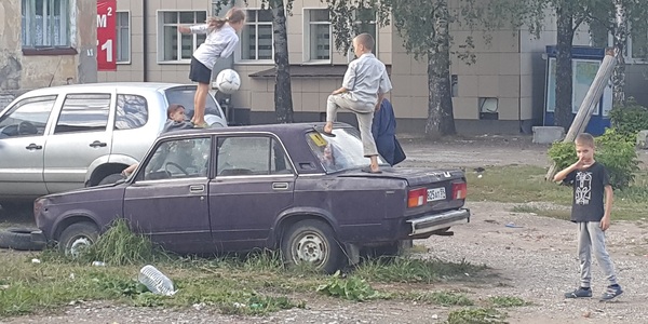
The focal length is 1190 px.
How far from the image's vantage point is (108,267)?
11016 mm

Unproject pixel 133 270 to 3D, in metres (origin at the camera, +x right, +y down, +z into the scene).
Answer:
(-1.74, 0.99, 10.84)

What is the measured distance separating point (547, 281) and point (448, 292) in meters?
1.32

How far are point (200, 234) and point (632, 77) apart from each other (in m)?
28.5

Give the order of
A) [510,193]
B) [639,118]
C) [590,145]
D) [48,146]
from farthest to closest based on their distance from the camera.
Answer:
[639,118] > [510,193] > [48,146] > [590,145]

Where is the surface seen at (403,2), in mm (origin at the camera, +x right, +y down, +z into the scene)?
(1961, -3934, 29297)

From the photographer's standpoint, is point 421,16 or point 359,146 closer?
point 359,146

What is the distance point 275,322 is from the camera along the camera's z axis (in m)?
8.52

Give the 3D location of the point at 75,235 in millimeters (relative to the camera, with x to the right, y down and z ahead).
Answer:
(-2454, 729, 11695)

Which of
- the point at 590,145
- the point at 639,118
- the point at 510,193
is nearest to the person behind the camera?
the point at 590,145

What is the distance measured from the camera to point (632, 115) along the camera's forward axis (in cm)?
2969

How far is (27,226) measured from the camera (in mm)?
14883

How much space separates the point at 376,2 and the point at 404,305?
71.6 feet

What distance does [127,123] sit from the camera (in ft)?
45.4

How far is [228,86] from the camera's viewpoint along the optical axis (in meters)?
13.5

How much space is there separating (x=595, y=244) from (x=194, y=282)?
3399 millimetres

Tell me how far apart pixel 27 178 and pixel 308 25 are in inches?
917

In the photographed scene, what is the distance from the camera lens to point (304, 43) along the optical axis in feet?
121

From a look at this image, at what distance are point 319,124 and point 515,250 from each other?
3118 millimetres

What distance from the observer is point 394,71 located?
35.1 m

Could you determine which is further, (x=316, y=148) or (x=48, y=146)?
(x=48, y=146)

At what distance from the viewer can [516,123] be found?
111ft
